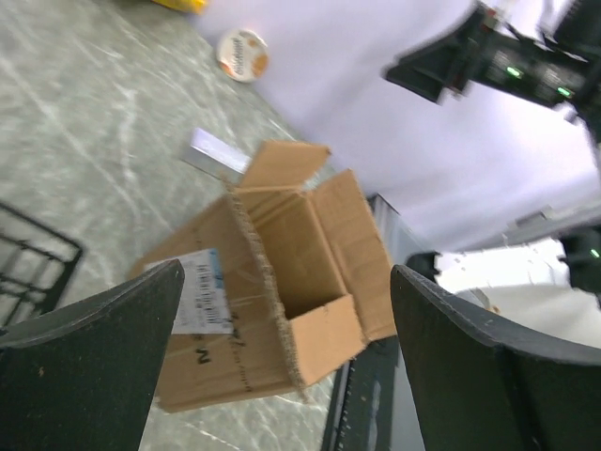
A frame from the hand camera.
Query: how far ahead of the gripper tips is the box at 305,262 along its axis
No need to be exact.
Result: 0.13 m.
Query: Tell the distance of the fingers tips to the white printed label at 203,310. No need to be exact.
Result: 0.20 m.
Query: Compute the lateral displacement of the box at 305,262 from the center of the fingertips. No need to be exact.
Result: Right 0.01 m.
